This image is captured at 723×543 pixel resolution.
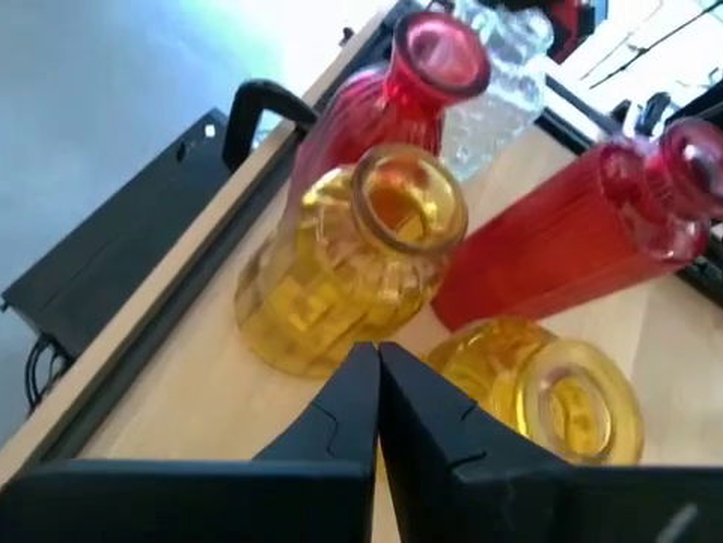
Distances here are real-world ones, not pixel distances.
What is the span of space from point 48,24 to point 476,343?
1602 mm

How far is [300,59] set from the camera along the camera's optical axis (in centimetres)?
157.4

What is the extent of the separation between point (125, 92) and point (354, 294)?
140.7 cm

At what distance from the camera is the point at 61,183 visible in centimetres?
113.9

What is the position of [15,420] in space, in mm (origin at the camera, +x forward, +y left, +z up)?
(918, 691, -297)

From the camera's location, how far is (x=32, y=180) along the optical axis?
1.116m

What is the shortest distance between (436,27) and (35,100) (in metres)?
1.381

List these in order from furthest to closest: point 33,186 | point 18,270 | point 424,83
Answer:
point 33,186 > point 18,270 > point 424,83

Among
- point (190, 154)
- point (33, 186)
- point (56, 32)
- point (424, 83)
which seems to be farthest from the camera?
point (56, 32)

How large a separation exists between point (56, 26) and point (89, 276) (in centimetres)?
104.7

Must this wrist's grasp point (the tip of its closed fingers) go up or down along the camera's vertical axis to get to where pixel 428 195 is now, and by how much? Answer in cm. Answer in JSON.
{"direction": "up", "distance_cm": 4.4}

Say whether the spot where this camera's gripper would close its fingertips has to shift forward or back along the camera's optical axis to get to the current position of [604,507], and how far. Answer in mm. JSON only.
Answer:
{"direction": "back", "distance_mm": 73}

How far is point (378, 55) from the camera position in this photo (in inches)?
19.87

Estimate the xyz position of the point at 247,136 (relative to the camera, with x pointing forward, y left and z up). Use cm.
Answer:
(46.9, 11.1, 13.1)

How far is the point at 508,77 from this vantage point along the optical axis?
9.54 inches

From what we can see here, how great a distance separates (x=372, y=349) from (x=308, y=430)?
3.8 centimetres

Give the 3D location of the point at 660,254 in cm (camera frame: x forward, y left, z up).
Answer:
(17.3, -10.2, 0.6)

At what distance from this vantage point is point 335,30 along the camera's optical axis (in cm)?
167.6

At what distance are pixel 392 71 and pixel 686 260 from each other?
0.122 metres

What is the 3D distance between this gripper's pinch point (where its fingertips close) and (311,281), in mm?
55

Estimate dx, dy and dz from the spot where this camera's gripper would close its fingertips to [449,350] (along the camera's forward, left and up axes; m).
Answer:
(0.064, -0.028, -0.008)

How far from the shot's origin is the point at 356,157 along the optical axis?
0.661 feet

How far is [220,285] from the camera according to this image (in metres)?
0.362

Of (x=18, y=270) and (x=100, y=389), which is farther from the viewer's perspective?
(x=18, y=270)

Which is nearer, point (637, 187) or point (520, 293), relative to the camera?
point (637, 187)

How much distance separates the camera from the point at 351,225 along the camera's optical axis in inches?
5.67
